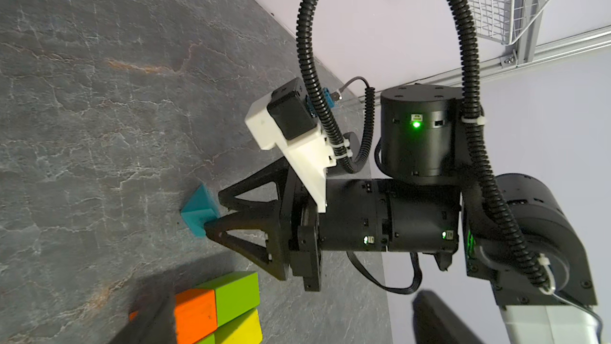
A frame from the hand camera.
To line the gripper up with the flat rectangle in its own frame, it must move 7 inches down.
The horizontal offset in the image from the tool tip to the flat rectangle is 2 inches to the left.
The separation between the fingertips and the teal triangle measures 9 inches.
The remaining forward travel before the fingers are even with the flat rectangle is 4 inches.
